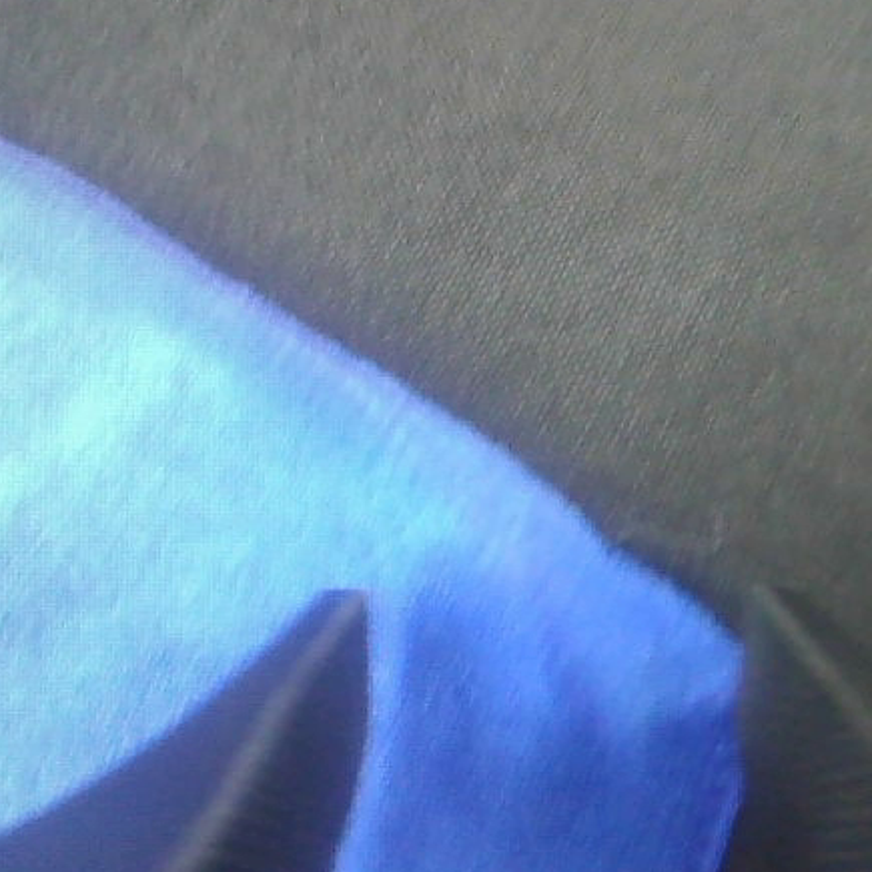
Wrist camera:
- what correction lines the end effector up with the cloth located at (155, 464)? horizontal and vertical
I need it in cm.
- Left 5.5 cm, up 1.4 cm
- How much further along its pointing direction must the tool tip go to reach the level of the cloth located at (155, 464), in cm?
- Around 2.8 cm
